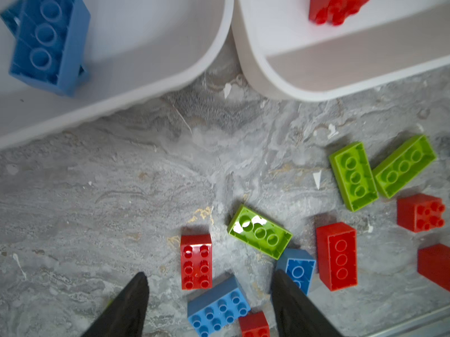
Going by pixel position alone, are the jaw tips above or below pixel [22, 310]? The jaw tips appear above pixel [22, 310] in the image.
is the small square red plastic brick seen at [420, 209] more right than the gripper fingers yes
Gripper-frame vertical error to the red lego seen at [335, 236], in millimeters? The gripper's vertical error to the red lego seen at [335, 236], expressed in its own frame, is 59 millimeters down.
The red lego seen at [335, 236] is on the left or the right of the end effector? Right for the red lego seen at [335, 236].
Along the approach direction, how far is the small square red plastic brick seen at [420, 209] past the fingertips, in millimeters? Around 101 millimeters forward.
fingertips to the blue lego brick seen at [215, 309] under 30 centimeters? yes
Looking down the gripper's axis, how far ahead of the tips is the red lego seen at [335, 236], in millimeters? 87 millimeters more.
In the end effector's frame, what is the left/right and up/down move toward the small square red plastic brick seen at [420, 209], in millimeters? It's 226 millimeters right and 36 millimeters down.
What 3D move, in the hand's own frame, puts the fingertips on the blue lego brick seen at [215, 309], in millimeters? It's 6 millimeters right, 125 millimeters down and 56 millimeters forward in the gripper's frame.
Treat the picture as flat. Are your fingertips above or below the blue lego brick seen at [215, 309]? The fingertips appear above the blue lego brick seen at [215, 309] in the picture.
